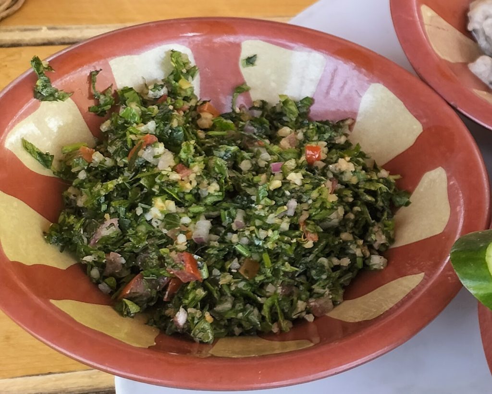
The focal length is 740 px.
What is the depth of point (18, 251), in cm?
25.3
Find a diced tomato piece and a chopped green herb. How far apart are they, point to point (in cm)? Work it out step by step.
Diced tomato piece: at (187, 268), depth ≈ 26.6 cm
Chopped green herb: at (45, 83), depth ≈ 27.7 cm
Gap across the image ≈ 8.7 cm
Depth gap = 27.7 − 26.6 = 1.1 cm
Distance = √(gap across the image² + depth gap²) = √(8.7² + 1.1²) = 8.8 cm
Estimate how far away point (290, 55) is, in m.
0.306
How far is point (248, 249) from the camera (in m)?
0.271
